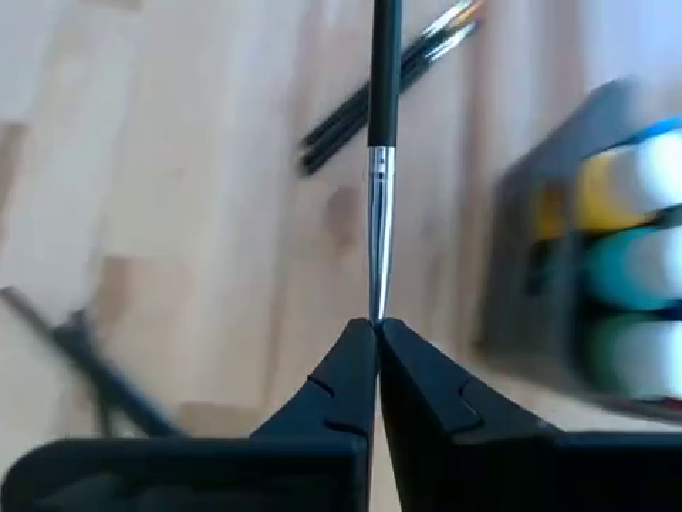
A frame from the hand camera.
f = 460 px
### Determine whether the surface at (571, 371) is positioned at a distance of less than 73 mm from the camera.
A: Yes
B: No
B

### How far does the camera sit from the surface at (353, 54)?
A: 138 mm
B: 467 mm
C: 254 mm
C

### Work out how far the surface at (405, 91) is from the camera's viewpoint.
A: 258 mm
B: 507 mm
A

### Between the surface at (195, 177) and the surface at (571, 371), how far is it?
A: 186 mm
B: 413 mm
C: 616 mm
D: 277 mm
A

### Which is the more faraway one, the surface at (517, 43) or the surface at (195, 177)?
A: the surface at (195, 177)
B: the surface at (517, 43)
B

